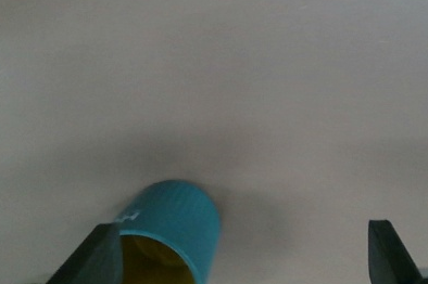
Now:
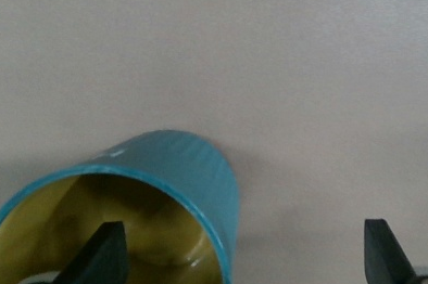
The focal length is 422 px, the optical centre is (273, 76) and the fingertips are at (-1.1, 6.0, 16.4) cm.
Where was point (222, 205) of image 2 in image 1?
[204, 242]
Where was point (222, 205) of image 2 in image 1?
[204, 242]
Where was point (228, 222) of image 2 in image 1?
[206, 256]
